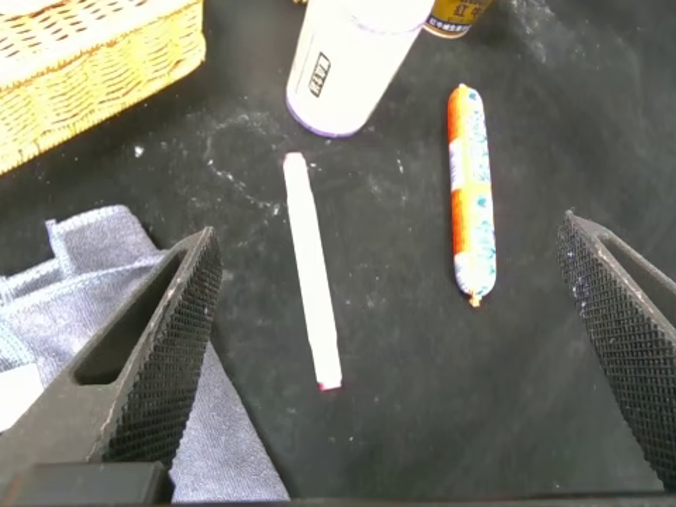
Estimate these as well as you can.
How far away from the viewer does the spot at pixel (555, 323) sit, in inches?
13.1 inches
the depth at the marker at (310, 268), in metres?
0.284 metres
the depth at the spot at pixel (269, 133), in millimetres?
316 millimetres
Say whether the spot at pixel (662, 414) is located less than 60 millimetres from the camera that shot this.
No
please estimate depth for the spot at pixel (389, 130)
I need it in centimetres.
34.5 centimetres
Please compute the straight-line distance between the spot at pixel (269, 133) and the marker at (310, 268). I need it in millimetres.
102 millimetres
